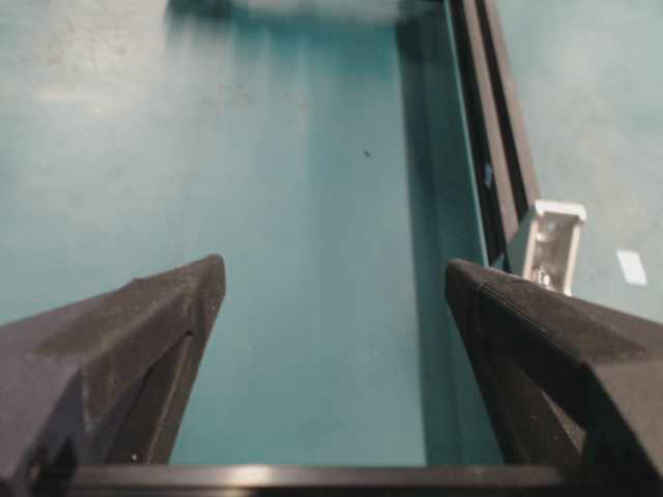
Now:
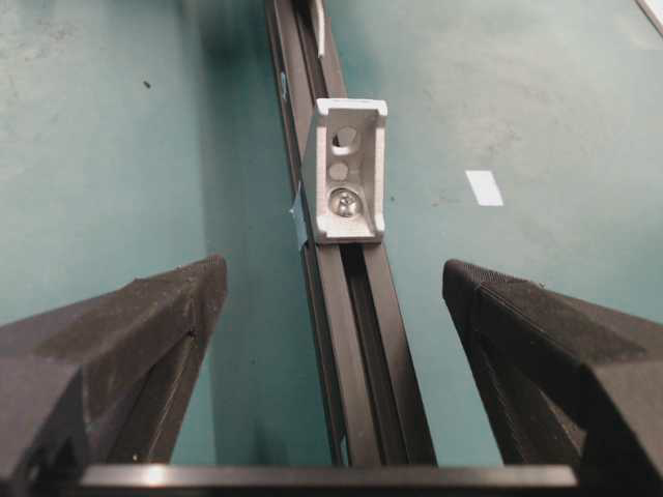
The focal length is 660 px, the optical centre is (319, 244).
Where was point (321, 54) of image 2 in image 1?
[518, 153]
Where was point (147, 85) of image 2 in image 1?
[366, 154]
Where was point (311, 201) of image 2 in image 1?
[517, 273]
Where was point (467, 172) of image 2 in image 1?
[618, 252]
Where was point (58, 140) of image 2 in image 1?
[307, 194]
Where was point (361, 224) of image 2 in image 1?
hidden
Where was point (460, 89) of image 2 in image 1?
[615, 181]
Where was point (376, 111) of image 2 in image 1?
[577, 216]
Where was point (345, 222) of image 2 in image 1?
hidden
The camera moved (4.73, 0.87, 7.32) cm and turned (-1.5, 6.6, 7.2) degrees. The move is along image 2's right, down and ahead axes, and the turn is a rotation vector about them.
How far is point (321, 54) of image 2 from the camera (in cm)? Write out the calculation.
In image 1: (518, 153)
Lens distortion: small
Corrected for the turn = (518, 153) rotated by (1.5, -6.6, -7.2) degrees = (425, 119)
Parallax in x = 425 − 321 = 104 px
Pixels from centre = 425 − 319 = 106 px
Depth = (focal length × move right − pixels from centre × move ahead) / parallax = (660 × 4.73 − 106 × 7.32) / 104 = (3121.8 − 775.92) / 104 = 2345.88 / 104 = 22.6 cm
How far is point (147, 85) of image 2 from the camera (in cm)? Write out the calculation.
In image 1: (366, 154)
Lens distortion: small
Corrected for the turn = (366, 154) rotated by (1.5, -6.6, -7.2) degrees = (277, 136)
Parallax in x = 277 − 147 = 130 px
Pixels from centre = 277 − 319 = -42 px
Depth = (focal length × move right − pixels from centre × move ahead) / parallax = (660 × 4.73 − (-42) × 7.32) / 130 = (3121.8 − (-307.44)) / 130 = 3429.24 / 130 = 26.4 cm
